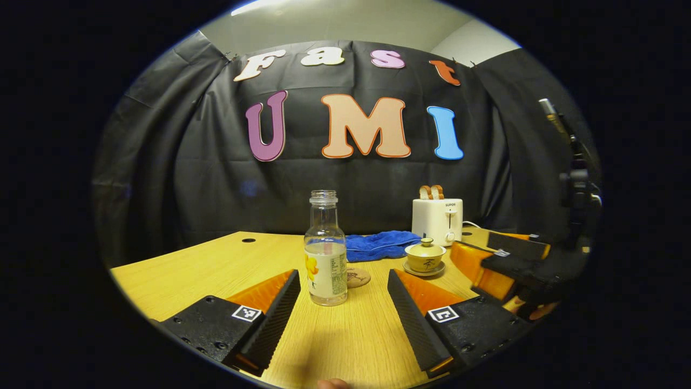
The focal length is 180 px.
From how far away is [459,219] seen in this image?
470 millimetres

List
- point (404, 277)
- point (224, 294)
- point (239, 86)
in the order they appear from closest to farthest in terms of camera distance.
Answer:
point (404, 277) < point (224, 294) < point (239, 86)

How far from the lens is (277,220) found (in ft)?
2.348

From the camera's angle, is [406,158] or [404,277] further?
[406,158]

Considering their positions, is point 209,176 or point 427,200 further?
point 209,176

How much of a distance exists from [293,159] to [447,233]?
658 millimetres

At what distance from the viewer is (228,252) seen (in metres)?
0.459

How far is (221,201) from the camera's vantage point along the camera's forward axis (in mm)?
685

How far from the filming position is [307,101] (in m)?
0.650

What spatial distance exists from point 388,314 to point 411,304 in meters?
0.177

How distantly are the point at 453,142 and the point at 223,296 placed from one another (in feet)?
3.382

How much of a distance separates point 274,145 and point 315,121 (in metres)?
0.206

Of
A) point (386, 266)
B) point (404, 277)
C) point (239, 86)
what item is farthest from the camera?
point (239, 86)

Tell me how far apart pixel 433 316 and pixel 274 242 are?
649 mm

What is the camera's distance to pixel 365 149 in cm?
66.6

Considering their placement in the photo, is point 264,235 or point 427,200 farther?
point 264,235

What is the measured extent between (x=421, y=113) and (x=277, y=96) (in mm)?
636

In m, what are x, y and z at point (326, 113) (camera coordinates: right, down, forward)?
(-0.077, -0.407, 0.657)

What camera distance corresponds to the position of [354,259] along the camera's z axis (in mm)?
440

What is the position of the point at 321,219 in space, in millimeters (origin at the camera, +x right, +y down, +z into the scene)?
(-32, 36, 240)

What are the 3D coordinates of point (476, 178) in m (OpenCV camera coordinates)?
(0.689, -0.112, 0.703)

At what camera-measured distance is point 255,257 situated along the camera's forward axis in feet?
1.441

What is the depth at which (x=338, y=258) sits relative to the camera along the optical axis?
23.1 cm
